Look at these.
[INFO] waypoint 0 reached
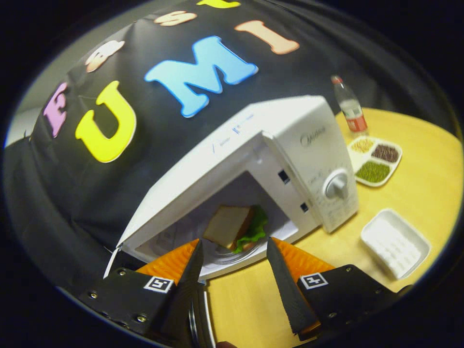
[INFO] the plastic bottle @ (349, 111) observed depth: 291 millimeters
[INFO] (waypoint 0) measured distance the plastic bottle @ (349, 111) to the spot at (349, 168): 270 millimeters
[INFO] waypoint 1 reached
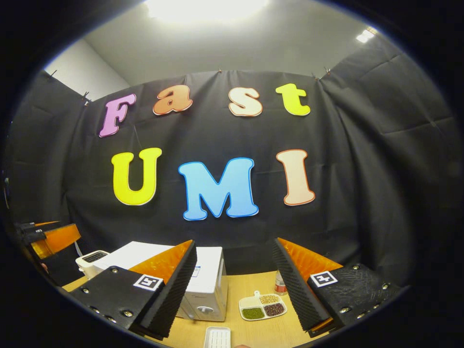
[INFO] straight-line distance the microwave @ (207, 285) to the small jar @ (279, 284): 303 millimeters
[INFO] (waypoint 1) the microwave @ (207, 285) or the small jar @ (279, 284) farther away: the small jar
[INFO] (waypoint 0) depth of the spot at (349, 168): 170 millimeters
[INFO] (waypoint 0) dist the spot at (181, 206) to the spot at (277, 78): 598 millimeters
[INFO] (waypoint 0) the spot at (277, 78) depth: 473 millimeters
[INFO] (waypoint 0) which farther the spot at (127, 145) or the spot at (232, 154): the spot at (127, 145)
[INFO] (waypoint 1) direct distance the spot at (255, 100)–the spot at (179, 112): 423 millimeters
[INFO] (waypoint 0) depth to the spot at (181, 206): 188 millimeters
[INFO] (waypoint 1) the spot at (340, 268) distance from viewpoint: 65 millimeters
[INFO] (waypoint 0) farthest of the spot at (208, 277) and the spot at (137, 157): the spot at (137, 157)
